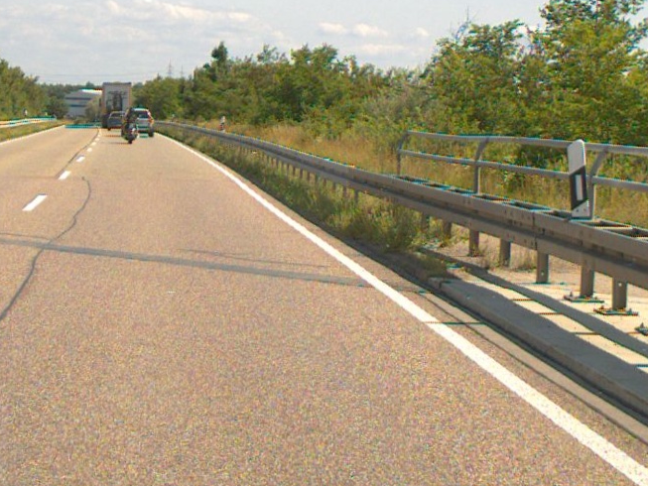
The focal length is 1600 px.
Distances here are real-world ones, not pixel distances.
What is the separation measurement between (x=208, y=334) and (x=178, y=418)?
2982 mm

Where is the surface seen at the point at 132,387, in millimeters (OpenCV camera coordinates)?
(-1062, 762, 8896)

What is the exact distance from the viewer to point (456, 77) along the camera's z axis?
46.8 m

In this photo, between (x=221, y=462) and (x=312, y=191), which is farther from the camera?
(x=312, y=191)

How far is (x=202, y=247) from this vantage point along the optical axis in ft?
60.2

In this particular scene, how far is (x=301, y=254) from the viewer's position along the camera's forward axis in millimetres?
17900

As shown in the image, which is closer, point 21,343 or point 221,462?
point 221,462

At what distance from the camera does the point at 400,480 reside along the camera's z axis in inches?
275

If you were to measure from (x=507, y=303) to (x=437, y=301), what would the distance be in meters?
0.92

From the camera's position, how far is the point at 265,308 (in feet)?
41.6

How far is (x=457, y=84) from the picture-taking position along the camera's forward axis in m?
53.5

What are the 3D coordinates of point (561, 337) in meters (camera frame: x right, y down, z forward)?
(1.55, 0.59, 10.81)

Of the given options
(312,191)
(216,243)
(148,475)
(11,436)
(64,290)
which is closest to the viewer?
(148,475)

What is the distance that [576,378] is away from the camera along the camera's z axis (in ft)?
31.7

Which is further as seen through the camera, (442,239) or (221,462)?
(442,239)

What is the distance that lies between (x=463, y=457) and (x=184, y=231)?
13778 millimetres

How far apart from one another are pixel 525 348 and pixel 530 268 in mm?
4677

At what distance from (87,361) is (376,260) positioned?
7.63m

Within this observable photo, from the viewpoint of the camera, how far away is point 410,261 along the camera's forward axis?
16417 mm

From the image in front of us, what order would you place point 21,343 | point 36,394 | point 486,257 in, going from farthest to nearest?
point 486,257, point 21,343, point 36,394

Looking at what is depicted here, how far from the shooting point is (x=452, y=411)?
8550 mm

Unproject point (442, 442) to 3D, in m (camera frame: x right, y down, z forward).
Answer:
(0.55, 0.89, 7.73)

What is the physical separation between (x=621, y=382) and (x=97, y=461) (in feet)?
11.2
